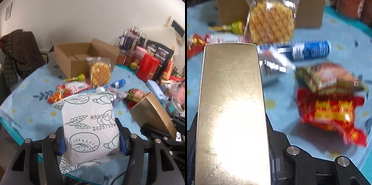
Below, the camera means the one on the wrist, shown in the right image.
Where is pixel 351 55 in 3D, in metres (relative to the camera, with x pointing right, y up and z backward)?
(0.149, 0.067, -0.323)

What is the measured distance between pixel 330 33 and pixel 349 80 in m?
0.208

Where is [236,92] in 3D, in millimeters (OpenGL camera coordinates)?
(-23, 0, -92)

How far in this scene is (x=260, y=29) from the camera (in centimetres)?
27.9

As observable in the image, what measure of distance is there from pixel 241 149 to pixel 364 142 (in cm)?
15.7

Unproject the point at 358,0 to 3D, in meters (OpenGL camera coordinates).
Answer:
(0.231, 0.231, -0.384)

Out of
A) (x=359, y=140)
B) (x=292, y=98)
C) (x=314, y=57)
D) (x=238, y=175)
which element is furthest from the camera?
(x=314, y=57)

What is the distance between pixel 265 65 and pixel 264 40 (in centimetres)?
7.3

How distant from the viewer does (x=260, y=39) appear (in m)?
0.284

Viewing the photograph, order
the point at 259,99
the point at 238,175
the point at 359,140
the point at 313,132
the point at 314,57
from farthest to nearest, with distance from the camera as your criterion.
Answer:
the point at 314,57 → the point at 313,132 → the point at 359,140 → the point at 259,99 → the point at 238,175

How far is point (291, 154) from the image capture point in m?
0.080

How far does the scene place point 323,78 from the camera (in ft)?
0.673

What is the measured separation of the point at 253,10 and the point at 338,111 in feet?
0.707

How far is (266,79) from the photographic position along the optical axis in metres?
0.260

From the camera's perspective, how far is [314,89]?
0.662 ft

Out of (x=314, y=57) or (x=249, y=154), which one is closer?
(x=249, y=154)

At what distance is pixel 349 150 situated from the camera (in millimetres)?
198

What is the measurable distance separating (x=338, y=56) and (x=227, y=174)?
300 mm

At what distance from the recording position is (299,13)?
32.8 centimetres

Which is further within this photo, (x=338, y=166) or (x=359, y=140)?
(x=359, y=140)

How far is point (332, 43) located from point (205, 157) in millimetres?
333

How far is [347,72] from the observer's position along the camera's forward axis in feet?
0.710
